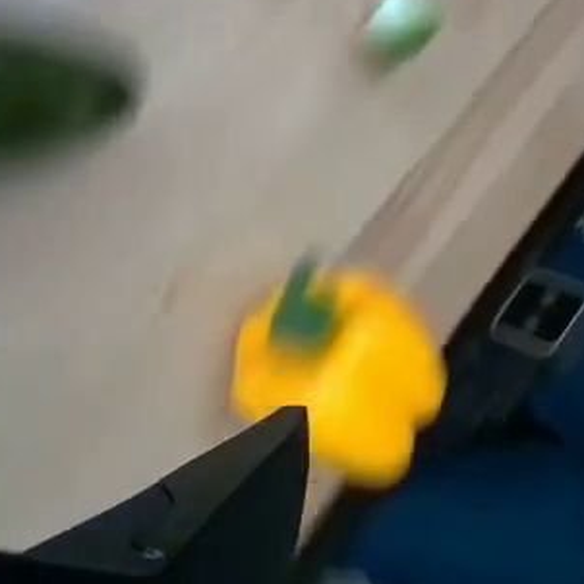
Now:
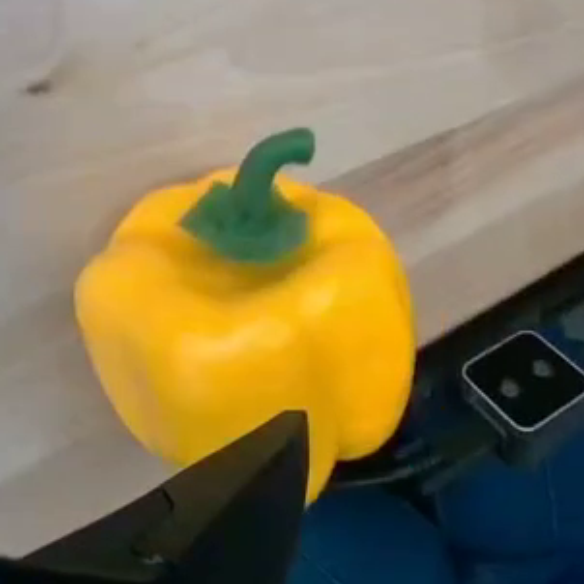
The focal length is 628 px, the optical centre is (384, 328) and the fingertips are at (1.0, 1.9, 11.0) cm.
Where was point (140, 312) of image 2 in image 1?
[267, 399]
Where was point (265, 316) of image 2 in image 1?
[328, 370]
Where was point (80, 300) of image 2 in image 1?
[235, 407]
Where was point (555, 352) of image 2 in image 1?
[551, 283]
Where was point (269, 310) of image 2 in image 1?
[329, 366]
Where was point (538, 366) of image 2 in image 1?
[543, 299]
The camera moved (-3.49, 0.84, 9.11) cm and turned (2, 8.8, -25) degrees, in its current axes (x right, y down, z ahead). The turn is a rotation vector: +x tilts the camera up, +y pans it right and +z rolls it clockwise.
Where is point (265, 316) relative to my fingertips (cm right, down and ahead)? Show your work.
In image 1: (328, 370)
Lens distortion: small
Without the rotation = (328, 370) rotated by (-2, -8.8, 25) degrees = (214, 343)
Shift in x = 214 - 265 = -51 px
Pixels from centre = 214 - 384 = -170 px
Depth = (focal length * move right - pixels from centre * move ahead) / shift = (628 * (-3.49) - (-170) * 9.11) / (-51) = (-2191.72 - (-1548.7)) / (-51) = -643.02 / (-51) = 12.6 cm
Right of the camera = (x - centre x) * depth / focal length = (265 - 384) * 12.6 / 628 = -2.4 cm
Down from the camera = (y - centre y) * depth / focal length = (316 - 328) * 12.6 / 628 = -0.2 cm
From the fingertips = (right, down, depth) - fingertips = (-2.4, -0.2, 12.6) - (1.0, 1.9, 11.0) = (-3.4, -2.1, 1.6) cm
If I closed now, would that point be between the fingertips? no
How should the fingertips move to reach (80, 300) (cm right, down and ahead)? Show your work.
In image 1: (235, 407)
Lens distortion: small, but there's too little parallax to triangulate reliably
Depth by eye ≈ 14.2 cm
Right of the camera = (x - centre x) * depth / focal length = (80 - 384) * 14.2 / 628 = -6.9 cm
Down from the camera = (y - centre y) * depth / focal length = (300 - 328) * 14.2 / 628 = -0.6 cm
From the fingertips = (right, down, depth) - fingertips = (-6.9, -0.6, 14.2) - (1.0, 1.9, 11.0) = (-7.9, -2.5, 3.2) cm
If I closed now, would that point be between the fingertips? no
